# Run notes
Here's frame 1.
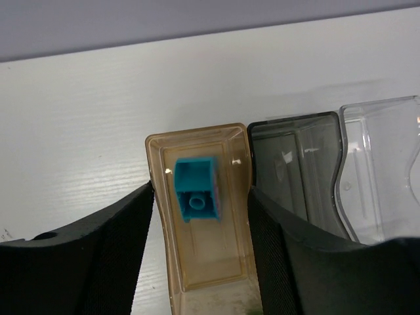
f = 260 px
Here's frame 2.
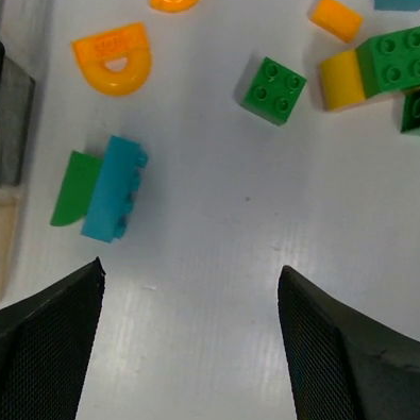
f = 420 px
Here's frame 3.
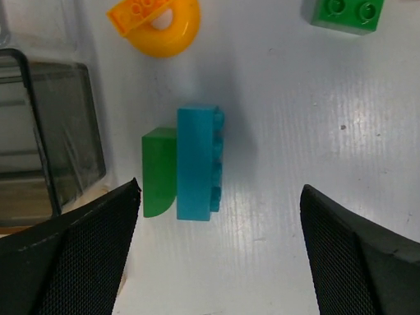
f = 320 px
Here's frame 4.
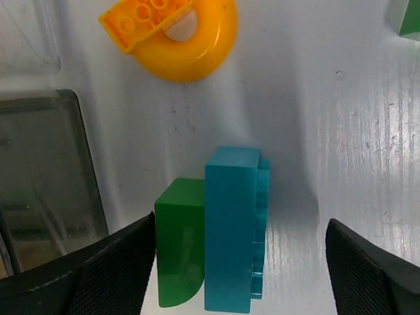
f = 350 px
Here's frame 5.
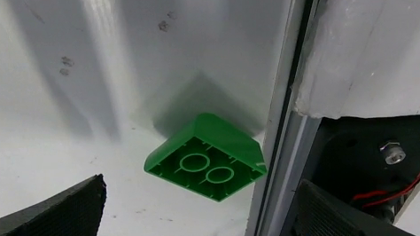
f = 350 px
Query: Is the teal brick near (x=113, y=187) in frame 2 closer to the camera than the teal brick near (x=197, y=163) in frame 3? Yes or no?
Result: no
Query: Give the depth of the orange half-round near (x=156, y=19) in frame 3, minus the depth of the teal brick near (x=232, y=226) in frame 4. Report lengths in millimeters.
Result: 56
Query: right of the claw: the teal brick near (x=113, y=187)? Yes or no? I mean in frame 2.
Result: no
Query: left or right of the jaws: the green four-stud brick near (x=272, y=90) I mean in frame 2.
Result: right
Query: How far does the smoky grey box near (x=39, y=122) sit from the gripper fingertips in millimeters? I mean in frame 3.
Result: 85
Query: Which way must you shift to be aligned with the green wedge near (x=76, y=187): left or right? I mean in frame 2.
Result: left
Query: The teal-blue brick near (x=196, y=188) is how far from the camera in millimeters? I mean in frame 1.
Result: 220
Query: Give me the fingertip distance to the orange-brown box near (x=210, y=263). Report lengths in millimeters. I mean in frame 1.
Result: 145
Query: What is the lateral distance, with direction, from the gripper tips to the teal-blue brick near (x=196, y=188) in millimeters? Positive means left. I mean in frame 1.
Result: +5
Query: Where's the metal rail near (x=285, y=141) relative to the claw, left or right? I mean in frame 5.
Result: right
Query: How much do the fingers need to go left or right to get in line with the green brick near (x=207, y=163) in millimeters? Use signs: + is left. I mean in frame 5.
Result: -3
